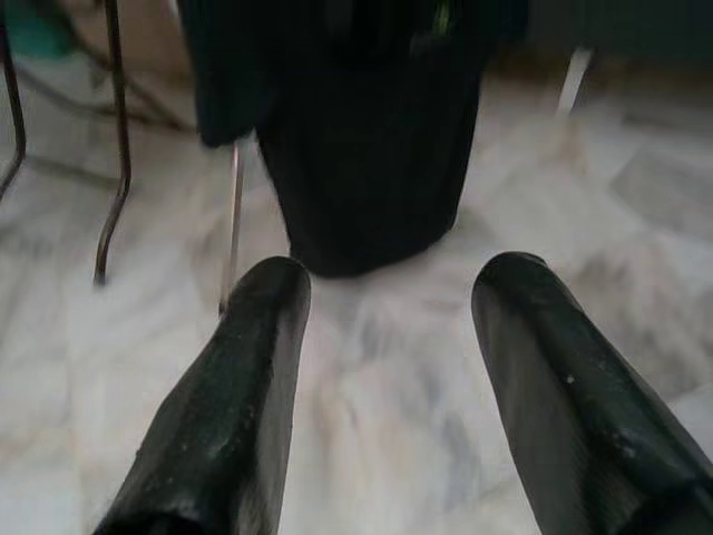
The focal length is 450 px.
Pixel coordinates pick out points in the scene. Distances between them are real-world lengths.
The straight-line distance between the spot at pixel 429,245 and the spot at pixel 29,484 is 79 cm.
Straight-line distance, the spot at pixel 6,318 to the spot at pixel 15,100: 45 cm.
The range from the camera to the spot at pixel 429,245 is 86 cm.
